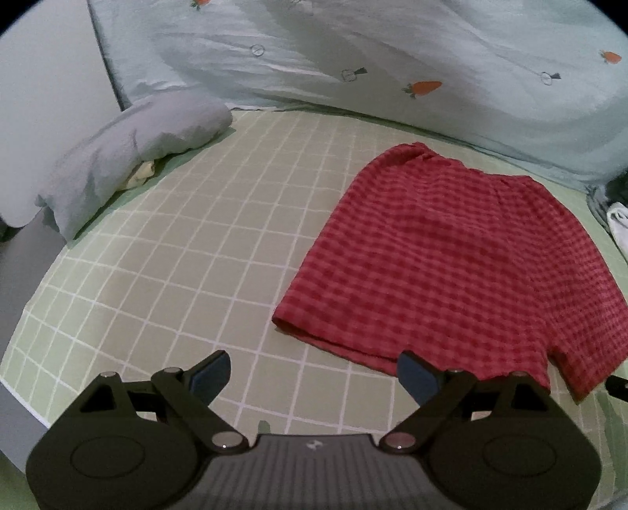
Of the point at column 239, row 81 and the point at column 547, row 255, which one is farther from the camera? Answer in a sentence. I think the point at column 239, row 81.
Tell me which of the point at column 335, row 492 and the point at column 140, row 294 sits nearer to the lens. Tell me briefly. Looks like the point at column 335, row 492.
Please estimate how far the green grid sheet at pixel column 188, row 251 lies from the grey pillow at pixel column 130, row 145. (in millimetres) Tell me briefly. Around 197 millimetres, point to point.
Need depth of the grey pillow at pixel column 130, row 145 from the camera. (in millimetres) Answer in a sentence. That's 312 millimetres.
Check: the green grid sheet at pixel column 188, row 251 nearer than 170 millimetres to camera? Yes or no? No.
How far is the point at column 239, row 81 from the point at column 335, row 492 in millimetres? Answer in a sentence. They're about 654 millimetres apart.
Tell me the distance from the viewpoint to the point at column 117, row 347. (in millimetres) Answer in a sentence. Its depth is about 222 millimetres.
